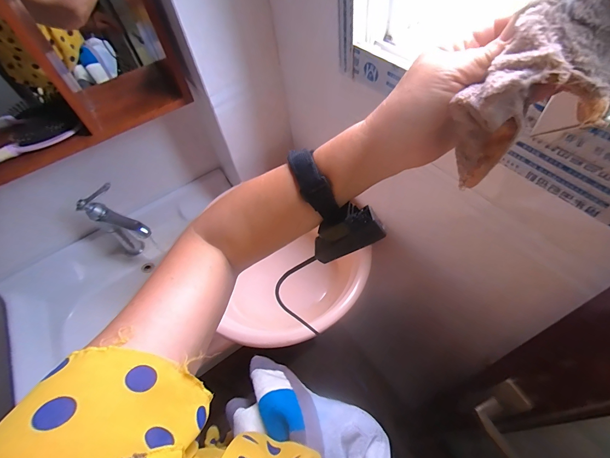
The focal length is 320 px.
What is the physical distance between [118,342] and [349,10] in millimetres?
448

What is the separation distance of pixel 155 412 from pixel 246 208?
0.576ft

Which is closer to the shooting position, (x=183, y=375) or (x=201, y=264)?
(x=183, y=375)

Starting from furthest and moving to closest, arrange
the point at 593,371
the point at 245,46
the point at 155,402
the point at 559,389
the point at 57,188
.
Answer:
the point at 57,188 > the point at 245,46 > the point at 559,389 > the point at 593,371 > the point at 155,402

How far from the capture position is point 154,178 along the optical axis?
2.735ft

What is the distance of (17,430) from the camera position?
0.550 feet

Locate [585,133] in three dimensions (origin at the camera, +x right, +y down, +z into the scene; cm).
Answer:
(23.0, -7.8, 26.0)

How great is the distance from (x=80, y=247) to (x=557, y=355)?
99.8 cm

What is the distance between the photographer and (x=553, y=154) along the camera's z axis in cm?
29.5

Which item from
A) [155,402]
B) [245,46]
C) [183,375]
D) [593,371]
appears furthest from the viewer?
[245,46]

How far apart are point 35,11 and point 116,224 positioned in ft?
1.840

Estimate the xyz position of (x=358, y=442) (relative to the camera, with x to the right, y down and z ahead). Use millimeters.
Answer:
(66, 260, 386)

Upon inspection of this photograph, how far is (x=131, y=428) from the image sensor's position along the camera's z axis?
0.189m

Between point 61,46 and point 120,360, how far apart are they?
1363mm

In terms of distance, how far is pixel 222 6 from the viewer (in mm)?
527

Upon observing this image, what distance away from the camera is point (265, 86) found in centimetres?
65.9

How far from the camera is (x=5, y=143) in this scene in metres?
0.595

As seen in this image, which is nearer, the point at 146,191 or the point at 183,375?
the point at 183,375

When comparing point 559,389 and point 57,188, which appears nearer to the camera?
point 559,389

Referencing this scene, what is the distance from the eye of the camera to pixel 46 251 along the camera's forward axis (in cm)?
80.1

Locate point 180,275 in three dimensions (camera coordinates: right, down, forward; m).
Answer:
(-0.114, 0.043, 0.290)

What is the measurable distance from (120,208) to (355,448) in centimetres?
76.0

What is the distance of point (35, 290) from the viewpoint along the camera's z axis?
82.7cm
